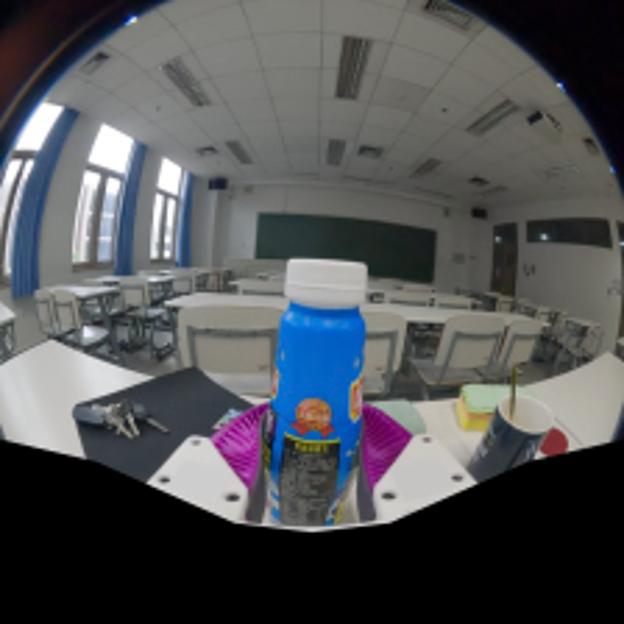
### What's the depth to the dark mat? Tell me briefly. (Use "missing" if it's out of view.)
Roughly 0.29 metres from the viewpoint.

